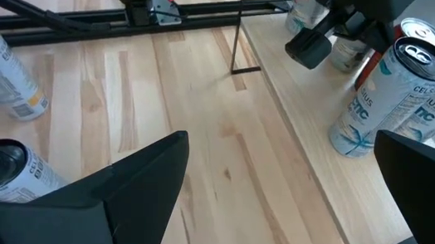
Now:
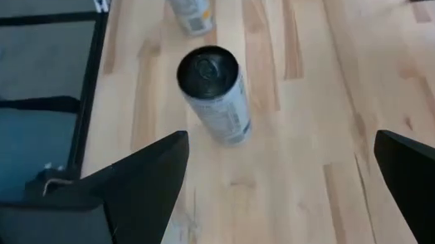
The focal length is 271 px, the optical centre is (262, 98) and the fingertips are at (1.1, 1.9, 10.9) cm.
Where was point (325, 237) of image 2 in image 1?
out of view
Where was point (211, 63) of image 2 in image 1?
[6, 155]
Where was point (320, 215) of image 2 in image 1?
out of view
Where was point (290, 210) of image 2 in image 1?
out of view
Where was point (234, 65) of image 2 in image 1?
[24, 156]
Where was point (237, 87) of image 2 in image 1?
[27, 173]
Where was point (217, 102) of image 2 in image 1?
[1, 191]
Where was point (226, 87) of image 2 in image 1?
[12, 176]
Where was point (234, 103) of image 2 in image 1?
[28, 187]
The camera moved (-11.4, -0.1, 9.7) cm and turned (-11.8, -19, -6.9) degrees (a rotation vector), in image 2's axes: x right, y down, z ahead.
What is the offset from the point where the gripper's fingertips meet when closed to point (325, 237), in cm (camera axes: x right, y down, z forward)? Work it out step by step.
Match in image 1: out of view, so can't triangulate
Depth by eye ≈ 31.5 cm
Right of the camera ≈ 7.4 cm
Down from the camera ≈ 16.3 cm
Offset = (right, down, depth) - fingertips = (7.4, 16.3, 31.5) - (1.1, 1.9, 10.9) = (6.3, 14.4, 20.6) cm
If I closed now, would that point be between the fingertips? no
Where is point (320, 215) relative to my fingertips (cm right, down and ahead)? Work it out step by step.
Match in image 1: out of view, so can't triangulate
Depth by eye ≈ 32.5 cm
Right of the camera = (x - centre x) × depth / focal length = (320 - 262) × 32.5 / 271 = 7.0 cm
Down from the camera = (y - centre y) × depth / focal length = (215 - 98) × 32.5 / 271 = 14.0 cm
Offset = (right, down, depth) - fingertips = (7.0, 14.0, 32.5) - (1.1, 1.9, 10.9) = (5.9, 12.1, 21.6) cm
If I closed now, would that point be between the fingertips? no
